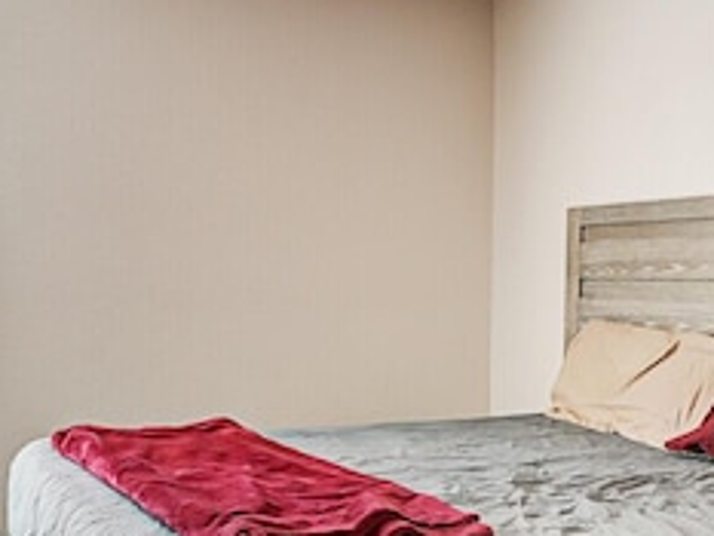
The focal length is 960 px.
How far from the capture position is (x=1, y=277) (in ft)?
10.3

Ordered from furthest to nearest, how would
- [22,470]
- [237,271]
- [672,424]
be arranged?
[237,271] > [672,424] > [22,470]

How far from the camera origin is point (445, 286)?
4.16 metres

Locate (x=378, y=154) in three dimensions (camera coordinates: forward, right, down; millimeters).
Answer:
(3977, 74, -464)

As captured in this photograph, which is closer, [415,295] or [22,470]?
[22,470]

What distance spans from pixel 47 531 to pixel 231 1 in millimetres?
2219

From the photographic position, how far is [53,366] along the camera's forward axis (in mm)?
3229

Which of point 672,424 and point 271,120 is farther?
point 271,120

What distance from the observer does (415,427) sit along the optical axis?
10.4ft

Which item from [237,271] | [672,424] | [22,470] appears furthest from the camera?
[237,271]

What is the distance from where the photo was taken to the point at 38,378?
3199mm

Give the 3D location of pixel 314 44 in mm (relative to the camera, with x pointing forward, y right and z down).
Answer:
(3820, -182, -885)

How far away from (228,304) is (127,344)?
0.43 m

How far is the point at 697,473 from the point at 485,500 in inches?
26.2

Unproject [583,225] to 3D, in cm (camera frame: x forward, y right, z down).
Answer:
(379, 85, -16)

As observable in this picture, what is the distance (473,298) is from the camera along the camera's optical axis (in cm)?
423

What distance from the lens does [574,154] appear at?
3902mm

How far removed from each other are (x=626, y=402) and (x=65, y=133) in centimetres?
208

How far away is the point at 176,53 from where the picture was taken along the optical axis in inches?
138

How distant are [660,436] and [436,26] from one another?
6.54ft

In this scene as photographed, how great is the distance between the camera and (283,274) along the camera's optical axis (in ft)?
12.2

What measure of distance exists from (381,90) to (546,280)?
1.03 meters

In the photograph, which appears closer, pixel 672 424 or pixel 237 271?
pixel 672 424
